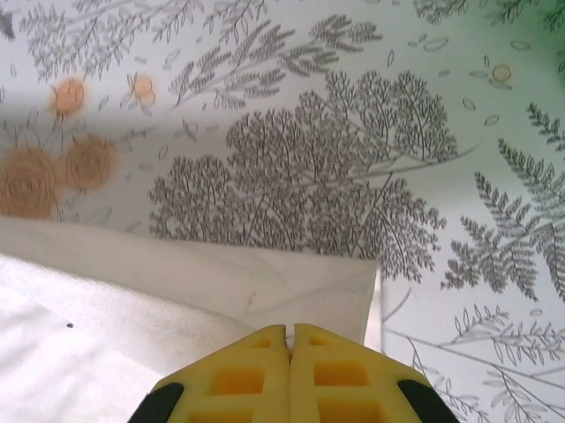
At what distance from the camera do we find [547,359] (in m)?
0.15

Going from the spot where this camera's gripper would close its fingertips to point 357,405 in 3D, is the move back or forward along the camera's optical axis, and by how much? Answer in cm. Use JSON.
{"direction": "back", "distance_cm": 3.5}

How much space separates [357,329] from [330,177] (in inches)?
2.85

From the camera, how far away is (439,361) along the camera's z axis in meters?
0.16

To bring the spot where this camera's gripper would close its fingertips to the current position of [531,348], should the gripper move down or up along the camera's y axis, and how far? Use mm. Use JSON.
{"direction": "down", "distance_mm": 25}

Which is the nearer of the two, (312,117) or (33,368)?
(312,117)

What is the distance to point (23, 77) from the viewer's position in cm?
19.3

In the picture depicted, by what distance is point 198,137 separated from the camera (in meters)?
0.18

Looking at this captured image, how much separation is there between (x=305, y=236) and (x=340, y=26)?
0.10 m

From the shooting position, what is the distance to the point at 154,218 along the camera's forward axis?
17.9cm

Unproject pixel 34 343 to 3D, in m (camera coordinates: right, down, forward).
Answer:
(-0.139, 0.074, 0.190)

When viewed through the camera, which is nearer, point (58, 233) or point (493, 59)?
point (493, 59)

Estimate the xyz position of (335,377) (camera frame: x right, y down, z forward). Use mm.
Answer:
(10, 35, 72)

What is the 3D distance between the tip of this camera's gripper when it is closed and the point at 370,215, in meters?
0.09

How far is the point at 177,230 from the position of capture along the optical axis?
0.18 metres

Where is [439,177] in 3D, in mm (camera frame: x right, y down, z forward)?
(71, -15, 158)

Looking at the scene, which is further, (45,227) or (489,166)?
(45,227)

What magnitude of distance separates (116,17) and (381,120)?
151mm

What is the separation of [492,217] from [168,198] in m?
0.16

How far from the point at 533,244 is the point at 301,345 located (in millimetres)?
130

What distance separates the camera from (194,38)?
6.97 inches

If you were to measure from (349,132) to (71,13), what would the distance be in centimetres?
16.7

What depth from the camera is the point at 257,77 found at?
0.563 feet

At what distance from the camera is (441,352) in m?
0.16

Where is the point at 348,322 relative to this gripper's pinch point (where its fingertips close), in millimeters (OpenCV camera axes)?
(28, 16, 66)
